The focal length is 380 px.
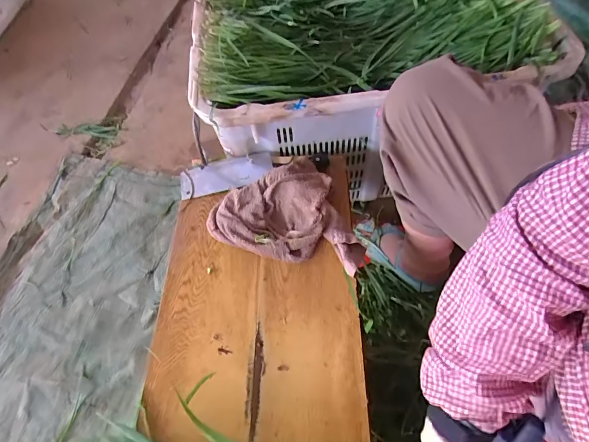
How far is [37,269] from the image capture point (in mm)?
914

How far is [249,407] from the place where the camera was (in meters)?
0.498

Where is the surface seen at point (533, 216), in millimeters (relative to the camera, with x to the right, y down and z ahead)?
(195, -3, 307)

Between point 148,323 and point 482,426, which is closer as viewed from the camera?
point 482,426

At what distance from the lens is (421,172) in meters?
0.478

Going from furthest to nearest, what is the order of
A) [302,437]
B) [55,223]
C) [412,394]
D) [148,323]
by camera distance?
1. [55,223]
2. [148,323]
3. [412,394]
4. [302,437]

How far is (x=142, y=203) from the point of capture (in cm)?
101.0

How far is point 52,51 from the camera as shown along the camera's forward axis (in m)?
1.487

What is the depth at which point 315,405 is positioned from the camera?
491 millimetres

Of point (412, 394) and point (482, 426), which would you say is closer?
point (482, 426)

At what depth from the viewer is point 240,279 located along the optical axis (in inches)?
23.16

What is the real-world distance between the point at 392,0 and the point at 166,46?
1.012 meters

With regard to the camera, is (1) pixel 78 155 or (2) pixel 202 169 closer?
(2) pixel 202 169

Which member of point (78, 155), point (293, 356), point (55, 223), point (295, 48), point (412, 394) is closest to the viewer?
point (293, 356)

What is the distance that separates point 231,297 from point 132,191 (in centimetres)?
60.0

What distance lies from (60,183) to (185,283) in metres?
0.709

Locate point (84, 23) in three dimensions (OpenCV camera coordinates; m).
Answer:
(-0.856, -0.806, 1.535)

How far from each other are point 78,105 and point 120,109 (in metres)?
0.137

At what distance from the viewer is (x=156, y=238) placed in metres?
0.945

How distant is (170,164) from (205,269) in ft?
1.833

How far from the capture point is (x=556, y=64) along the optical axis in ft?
2.040

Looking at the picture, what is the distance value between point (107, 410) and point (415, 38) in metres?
0.925

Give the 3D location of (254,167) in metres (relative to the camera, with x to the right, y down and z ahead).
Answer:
(-0.075, -0.101, 0.715)
